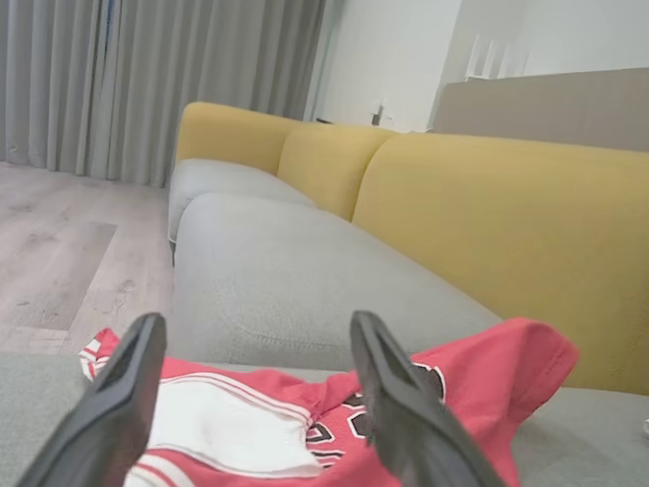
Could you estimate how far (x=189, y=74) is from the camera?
3.424 m

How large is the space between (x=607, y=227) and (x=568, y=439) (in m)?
0.494

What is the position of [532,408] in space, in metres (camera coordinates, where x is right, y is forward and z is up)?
(0.170, 0.398, -0.137)

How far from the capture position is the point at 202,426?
26.4 centimetres

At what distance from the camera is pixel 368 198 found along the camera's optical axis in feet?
5.505

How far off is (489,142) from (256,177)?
1.215 metres

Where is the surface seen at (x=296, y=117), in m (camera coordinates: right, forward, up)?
(-0.223, 3.743, 0.969)

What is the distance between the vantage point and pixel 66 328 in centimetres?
112.4

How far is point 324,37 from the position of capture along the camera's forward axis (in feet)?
11.623

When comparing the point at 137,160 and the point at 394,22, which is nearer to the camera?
the point at 394,22

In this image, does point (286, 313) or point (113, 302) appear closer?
point (286, 313)

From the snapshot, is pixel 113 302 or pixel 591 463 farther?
pixel 113 302

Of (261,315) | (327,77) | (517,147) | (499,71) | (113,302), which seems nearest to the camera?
(261,315)

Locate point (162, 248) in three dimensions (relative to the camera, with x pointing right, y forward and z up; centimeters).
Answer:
(-71.0, 199.8, -2.1)

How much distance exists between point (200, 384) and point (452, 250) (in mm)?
943

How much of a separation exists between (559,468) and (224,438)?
269 millimetres

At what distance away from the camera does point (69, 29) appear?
3.102 meters

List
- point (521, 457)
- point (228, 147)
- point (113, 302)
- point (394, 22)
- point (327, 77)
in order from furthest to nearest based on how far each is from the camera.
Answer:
point (327, 77)
point (228, 147)
point (394, 22)
point (113, 302)
point (521, 457)

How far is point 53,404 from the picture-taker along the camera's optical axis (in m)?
0.297

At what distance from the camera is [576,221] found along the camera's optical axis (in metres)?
0.872

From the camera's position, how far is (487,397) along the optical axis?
348 millimetres

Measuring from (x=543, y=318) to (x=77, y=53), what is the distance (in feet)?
11.207

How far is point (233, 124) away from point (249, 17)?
1.159 m
